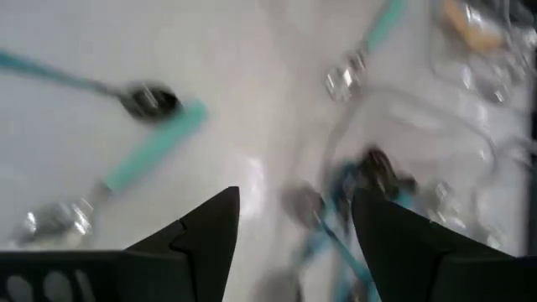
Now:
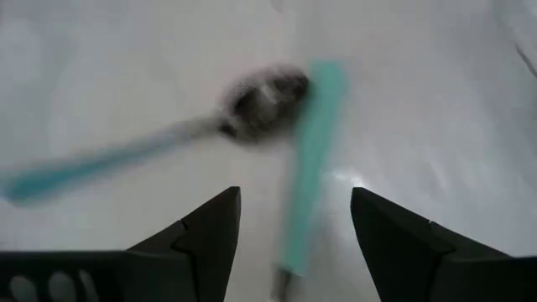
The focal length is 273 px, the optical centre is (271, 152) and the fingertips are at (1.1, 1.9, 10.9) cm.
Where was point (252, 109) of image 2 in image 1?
[143, 100]
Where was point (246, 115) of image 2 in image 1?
[139, 100]
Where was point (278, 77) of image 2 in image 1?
[163, 91]
